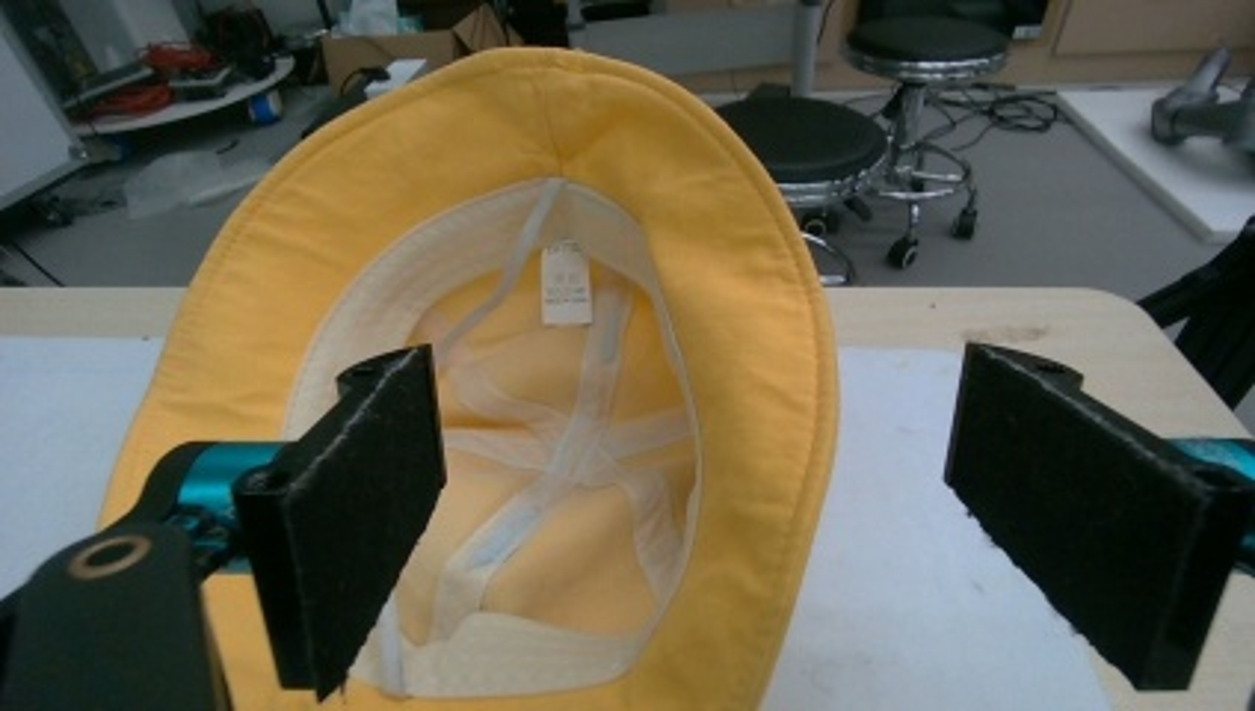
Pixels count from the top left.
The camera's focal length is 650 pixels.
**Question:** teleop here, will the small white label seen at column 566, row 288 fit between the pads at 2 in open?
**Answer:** Yep

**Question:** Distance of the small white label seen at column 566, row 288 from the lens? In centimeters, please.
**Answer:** Approximately 25.0 cm.

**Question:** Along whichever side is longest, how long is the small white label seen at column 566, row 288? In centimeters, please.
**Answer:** I make the small white label seen at column 566, row 288 about 3.2 cm.

